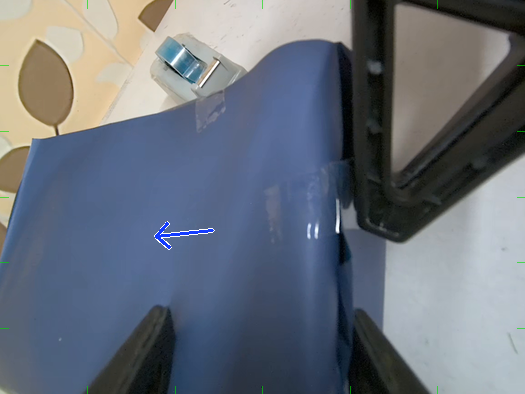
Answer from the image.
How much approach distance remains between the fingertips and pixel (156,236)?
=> 3.6 centimetres
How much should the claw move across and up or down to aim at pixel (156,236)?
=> 4.3 centimetres to the left, 0.1 centimetres up
